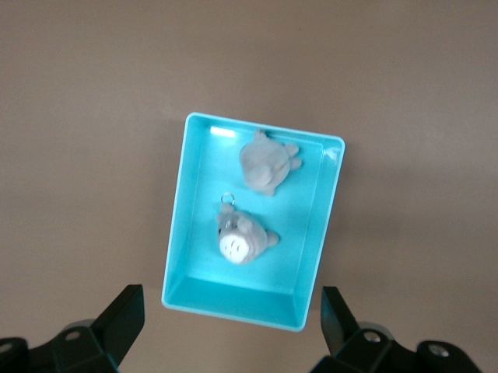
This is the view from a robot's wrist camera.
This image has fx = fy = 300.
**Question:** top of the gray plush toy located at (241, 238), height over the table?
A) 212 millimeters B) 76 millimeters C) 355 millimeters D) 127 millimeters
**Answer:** B

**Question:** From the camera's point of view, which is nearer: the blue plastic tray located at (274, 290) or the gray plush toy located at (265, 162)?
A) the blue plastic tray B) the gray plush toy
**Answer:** B

